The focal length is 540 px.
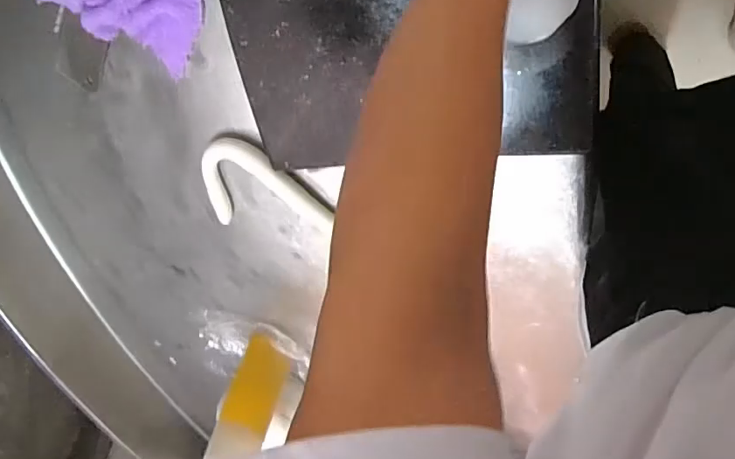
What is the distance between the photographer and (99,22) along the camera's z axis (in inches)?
17.77

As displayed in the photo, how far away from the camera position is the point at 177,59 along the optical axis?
0.504m

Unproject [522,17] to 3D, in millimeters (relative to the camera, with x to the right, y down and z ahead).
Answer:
(108, -161, 371)

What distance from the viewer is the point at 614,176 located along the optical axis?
601 mm

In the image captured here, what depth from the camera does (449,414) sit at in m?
0.176

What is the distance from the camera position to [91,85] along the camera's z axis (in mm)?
561

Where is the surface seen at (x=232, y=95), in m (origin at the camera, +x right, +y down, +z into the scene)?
(-0.139, -0.128, 0.511)

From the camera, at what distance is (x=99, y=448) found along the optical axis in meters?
1.400

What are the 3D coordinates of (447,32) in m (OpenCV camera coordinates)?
(0.035, -0.096, 0.250)

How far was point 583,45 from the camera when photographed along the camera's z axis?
373 mm

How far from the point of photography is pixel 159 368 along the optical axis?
0.976m

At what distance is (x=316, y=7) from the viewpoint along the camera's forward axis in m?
0.407
